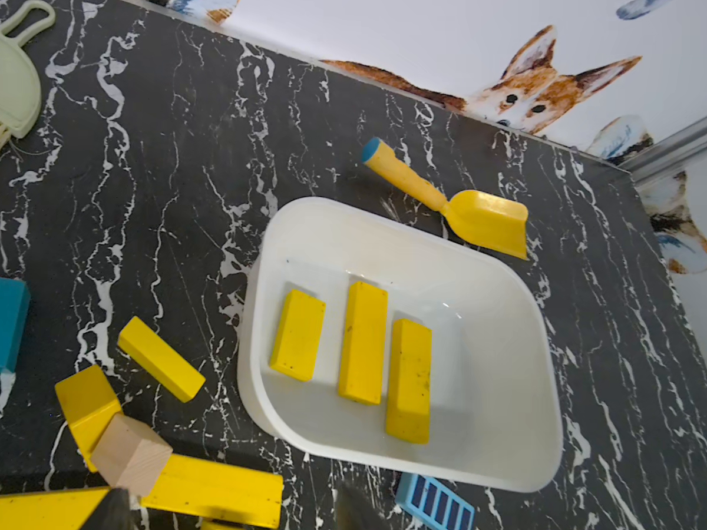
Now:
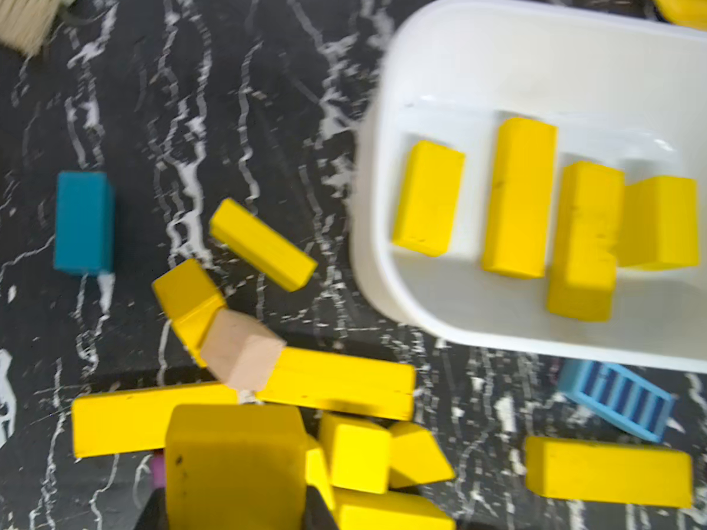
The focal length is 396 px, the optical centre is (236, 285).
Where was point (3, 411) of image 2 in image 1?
out of view
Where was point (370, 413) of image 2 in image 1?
[244, 520]
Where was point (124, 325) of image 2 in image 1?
[17, 426]
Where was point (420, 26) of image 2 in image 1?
[292, 213]
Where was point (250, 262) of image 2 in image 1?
[149, 373]
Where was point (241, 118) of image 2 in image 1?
[156, 251]
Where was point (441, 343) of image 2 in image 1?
[307, 456]
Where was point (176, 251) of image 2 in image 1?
[82, 357]
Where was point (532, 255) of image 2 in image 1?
[373, 386]
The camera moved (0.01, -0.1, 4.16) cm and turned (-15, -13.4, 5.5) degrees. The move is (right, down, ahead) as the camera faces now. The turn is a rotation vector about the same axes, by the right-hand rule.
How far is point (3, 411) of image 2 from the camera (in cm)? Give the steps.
Match in image 1: out of view, so can't triangulate
Depth ~ 22.4 cm
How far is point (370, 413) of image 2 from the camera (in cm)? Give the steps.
Match in image 1: (244, 520)
Lens distortion: small, but non-square pixels can throw off triangulation
Depth ~ 22.3 cm
